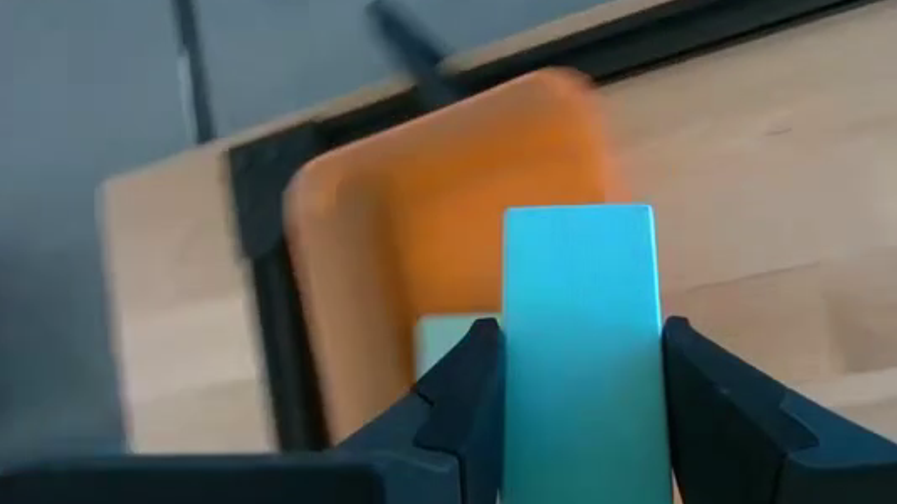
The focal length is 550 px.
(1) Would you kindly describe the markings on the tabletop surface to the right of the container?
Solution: It has a pale wood grain with darker lines running across it.
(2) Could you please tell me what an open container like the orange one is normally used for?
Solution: It is normally used for holding or sorting small items.
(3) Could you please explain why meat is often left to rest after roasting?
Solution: Resting lets the juices redistribute so the meat stays moist when it is cut.
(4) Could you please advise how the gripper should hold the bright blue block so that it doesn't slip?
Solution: Grip firmly on opposite sides.
